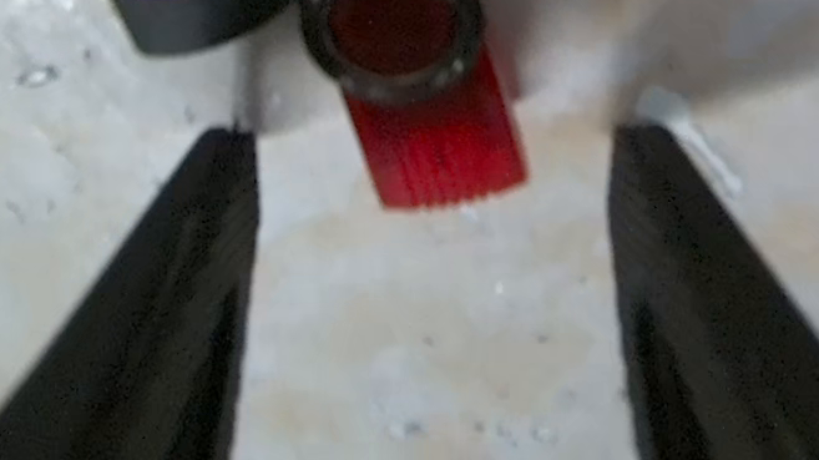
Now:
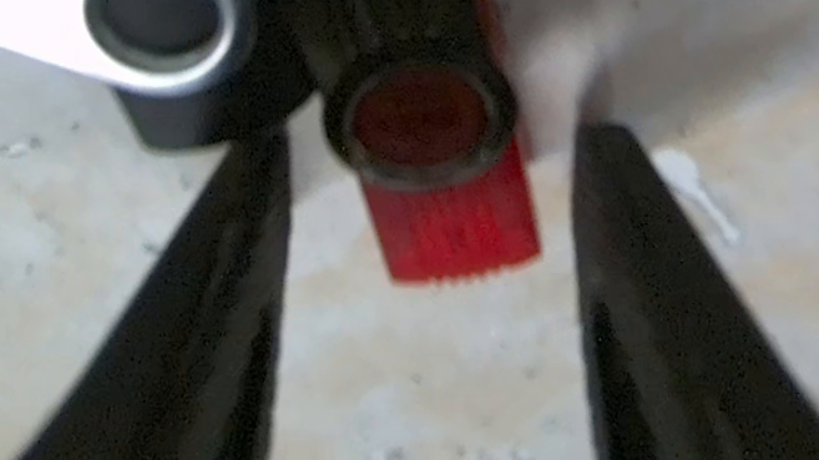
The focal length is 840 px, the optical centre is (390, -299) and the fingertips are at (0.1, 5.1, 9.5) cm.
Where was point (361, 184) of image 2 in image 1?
[343, 96]
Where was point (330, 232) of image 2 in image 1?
[328, 171]
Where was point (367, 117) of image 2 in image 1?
[342, 21]
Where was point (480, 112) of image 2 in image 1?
[448, 17]
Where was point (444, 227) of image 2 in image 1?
[426, 146]
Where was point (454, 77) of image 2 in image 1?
out of view
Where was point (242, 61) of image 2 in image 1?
out of view
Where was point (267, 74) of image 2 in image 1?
out of view
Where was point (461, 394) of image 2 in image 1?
[475, 359]
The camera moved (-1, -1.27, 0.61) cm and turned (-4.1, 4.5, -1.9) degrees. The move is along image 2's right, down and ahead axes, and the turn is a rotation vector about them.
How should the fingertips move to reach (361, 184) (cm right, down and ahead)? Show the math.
Same point in image 1: (343, 96)
Lens distortion: small
With the camera's turn undone = (343, 96) rotated by (4.1, -4.5, 1.9) degrees = (267, 25)
Disparity in y = 25 - 184 = -159 px
Pixels from centre = 25 - (-299) = 324 px
Depth = (focal length * move down - pixels from centre * move ahead) / disparity = (840 * (-1.27) - 324 * 0.61) / (-159) = (-1066.8 - 197.64) / (-159) = -1264.44 / (-159) = 8.0 cm
Right of the camera: about -0.3 cm
Down from the camera: about 4.3 cm
From the fingertips = (right, down, depth) - fingertips = (-0.3, 4.3, 8.0) - (0.1, 5.1, 9.5) = (-0.4, -0.8, -1.5) cm
Between the fingers? maybe
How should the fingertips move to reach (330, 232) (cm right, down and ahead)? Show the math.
Same point in image 1: (328, 171)
Lens distortion: small
With the camera's turn undone = (328, 171) rotated by (4.1, -4.5, 1.9) degrees = (250, 96)
Disparity in y = 96 - 232 = -136 px
Pixels from centre = 96 - (-299) = 395 px
Depth = (focal length * move down - pixels from centre * move ahead) / disparity = (840 * (-1.27) - 395 * 0.61) / (-136) = (-1066.8 - 240.95) / (-136) = -1307.75 / (-136) = 9.6 cm
Right of the camera: about -0.7 cm
Down from the camera: about 5.7 cm
From the fingertips = (right, down, depth) - fingertips = (-0.7, 5.7, 9.6) - (0.1, 5.1, 9.5) = (-0.8, 0.6, 0.1) cm
Between the fingers? yes
